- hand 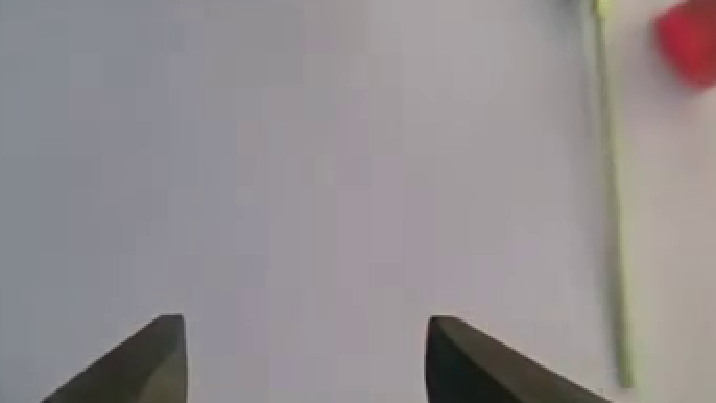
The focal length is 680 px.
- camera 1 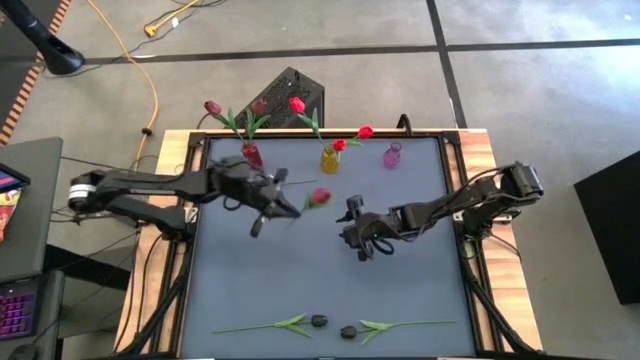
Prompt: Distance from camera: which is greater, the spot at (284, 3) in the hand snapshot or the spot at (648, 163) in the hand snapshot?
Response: the spot at (648, 163) in the hand snapshot

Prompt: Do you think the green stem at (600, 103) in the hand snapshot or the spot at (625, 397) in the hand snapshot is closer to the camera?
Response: the spot at (625, 397) in the hand snapshot

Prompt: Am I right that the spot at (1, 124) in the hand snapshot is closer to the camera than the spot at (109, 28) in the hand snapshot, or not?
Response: yes

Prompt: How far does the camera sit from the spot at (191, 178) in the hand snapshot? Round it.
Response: 20 cm

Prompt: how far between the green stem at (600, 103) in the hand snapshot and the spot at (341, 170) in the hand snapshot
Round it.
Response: 18 cm

